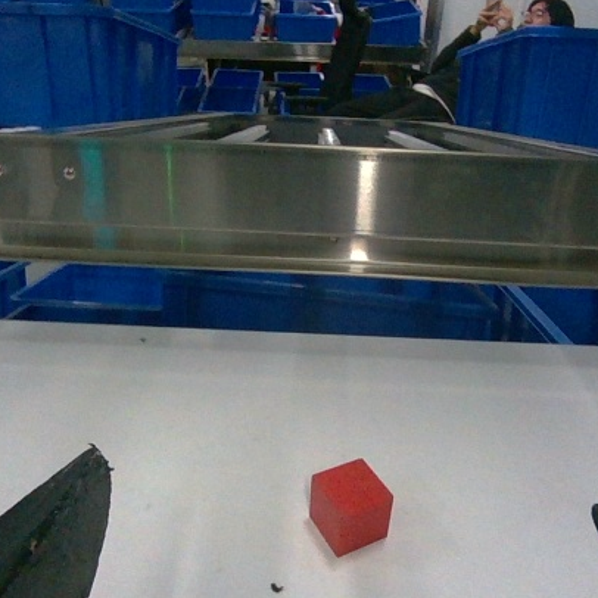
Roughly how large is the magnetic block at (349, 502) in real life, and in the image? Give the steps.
Physical size: about 4.8 cm
Edges: (333, 466), (368, 543)
Apparent size = sqrt((368 - 333)^2 + (543 - 466)^2) = 85 px
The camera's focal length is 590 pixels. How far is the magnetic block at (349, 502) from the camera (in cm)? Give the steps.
Distance from the camera = focal length * physical size / apparent size = 590 * 4.8 / 85 = 33.3 cm
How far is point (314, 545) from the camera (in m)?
0.347
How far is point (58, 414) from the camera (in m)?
0.444
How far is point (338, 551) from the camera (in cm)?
33.7
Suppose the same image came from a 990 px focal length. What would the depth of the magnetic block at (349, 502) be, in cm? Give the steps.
Distance from the camera = focal length * physical size / apparent size = 990 * 4.8 / 85 = 55.9 cm
